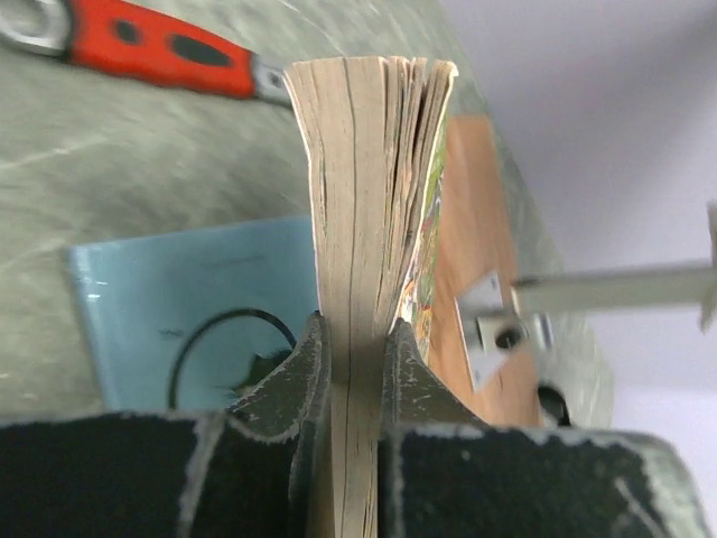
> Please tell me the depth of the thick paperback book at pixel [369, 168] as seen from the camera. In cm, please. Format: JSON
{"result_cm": 13.0}
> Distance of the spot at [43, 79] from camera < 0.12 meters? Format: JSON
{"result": false}
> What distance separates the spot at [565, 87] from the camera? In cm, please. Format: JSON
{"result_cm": 54.5}
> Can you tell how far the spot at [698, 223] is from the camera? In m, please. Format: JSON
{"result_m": 0.611}
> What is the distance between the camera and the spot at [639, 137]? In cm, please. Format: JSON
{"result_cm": 55.5}
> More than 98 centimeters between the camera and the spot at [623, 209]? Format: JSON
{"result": false}
